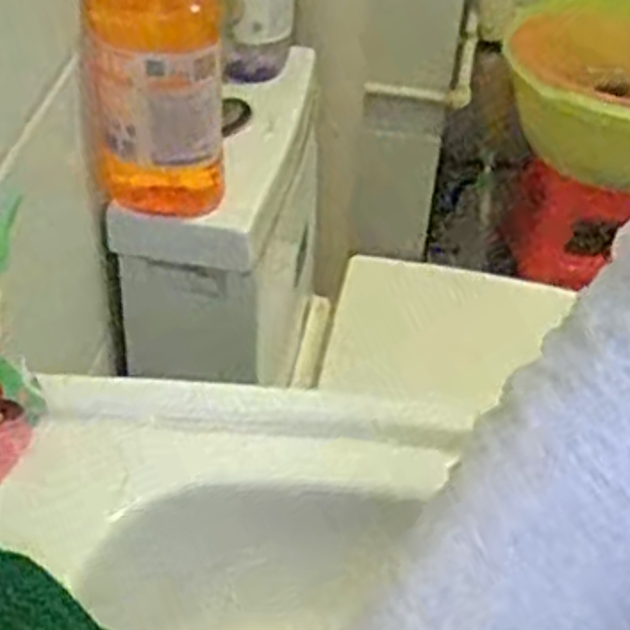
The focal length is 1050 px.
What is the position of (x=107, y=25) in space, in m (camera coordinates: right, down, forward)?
(-0.162, -0.225, 0.816)

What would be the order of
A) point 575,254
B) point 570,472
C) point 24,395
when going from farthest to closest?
point 575,254 → point 24,395 → point 570,472

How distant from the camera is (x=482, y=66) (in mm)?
2137

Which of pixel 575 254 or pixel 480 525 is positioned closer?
pixel 480 525

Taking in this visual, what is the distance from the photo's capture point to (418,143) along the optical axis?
81.15 inches

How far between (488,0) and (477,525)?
1.927 meters

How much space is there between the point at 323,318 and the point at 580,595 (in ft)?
3.510

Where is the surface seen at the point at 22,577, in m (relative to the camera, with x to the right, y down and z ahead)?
(-0.144, 0.129, 0.508)

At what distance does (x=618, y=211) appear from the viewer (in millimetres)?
2074

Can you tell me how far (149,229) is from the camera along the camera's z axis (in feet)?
3.203

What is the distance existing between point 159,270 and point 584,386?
744mm

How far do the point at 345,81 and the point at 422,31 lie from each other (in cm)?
21.5

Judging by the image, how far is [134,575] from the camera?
0.567 metres

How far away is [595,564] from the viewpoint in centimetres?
31.8

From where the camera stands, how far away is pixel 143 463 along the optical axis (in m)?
0.585

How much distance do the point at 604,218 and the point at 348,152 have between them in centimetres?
51.0

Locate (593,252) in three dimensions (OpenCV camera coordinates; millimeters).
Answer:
(525, -117, 2039)

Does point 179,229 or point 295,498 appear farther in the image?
point 179,229

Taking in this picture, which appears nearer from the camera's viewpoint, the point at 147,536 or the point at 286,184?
the point at 147,536

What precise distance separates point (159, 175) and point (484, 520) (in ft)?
2.148

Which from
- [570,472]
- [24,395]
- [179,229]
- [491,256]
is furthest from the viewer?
[491,256]

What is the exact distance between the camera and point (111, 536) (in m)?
0.560

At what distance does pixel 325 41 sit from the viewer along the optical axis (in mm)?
1731
